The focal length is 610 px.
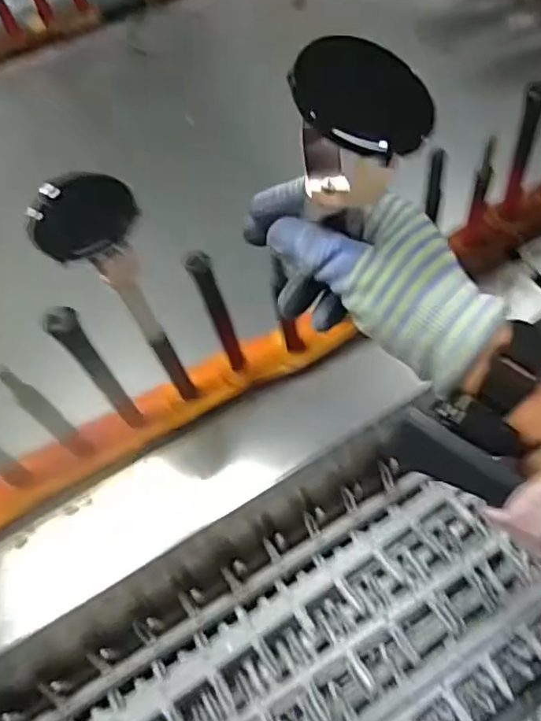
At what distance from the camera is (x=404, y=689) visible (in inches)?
20.29

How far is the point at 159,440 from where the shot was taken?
1.793ft

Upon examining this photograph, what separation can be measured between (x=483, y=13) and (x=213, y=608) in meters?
0.862

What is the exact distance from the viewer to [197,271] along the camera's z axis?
0.467 meters

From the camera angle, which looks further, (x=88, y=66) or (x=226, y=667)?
(x=88, y=66)

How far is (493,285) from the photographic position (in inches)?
23.85

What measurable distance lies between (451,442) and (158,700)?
39.1 cm

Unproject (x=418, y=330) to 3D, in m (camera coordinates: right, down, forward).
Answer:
(0.074, -0.014, 0.299)

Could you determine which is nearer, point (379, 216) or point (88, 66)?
point (379, 216)

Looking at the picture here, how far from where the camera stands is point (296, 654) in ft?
1.837

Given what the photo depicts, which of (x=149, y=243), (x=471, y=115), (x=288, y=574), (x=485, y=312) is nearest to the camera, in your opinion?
(x=485, y=312)

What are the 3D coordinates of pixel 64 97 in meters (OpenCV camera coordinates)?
(-0.278, -0.357, 0.916)

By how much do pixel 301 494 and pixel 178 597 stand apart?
0.506 feet

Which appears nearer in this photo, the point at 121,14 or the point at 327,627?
the point at 327,627

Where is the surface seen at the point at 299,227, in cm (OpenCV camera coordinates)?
(1.6, -6.8, 32.1)

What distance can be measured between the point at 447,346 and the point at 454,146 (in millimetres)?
565

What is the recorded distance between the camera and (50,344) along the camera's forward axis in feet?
3.712

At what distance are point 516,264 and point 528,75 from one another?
12.77 inches

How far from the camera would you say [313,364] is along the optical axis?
0.569m

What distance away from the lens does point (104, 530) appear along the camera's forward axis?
532 millimetres

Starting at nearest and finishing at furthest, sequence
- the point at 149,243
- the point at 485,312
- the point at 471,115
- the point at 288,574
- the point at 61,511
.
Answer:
the point at 485,312, the point at 61,511, the point at 288,574, the point at 471,115, the point at 149,243

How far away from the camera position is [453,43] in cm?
85.0

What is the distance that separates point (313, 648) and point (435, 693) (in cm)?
12.1
